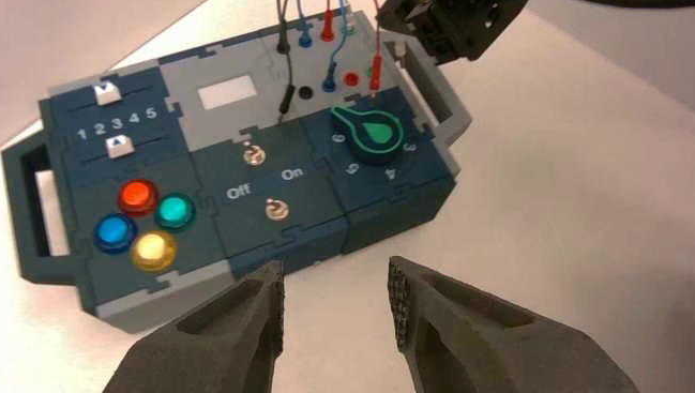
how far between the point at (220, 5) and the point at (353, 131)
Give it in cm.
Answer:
31.1
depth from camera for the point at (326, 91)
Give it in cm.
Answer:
42.5
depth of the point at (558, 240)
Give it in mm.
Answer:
490
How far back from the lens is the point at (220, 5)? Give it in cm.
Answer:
57.2
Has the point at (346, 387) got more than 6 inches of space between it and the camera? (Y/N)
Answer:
Y
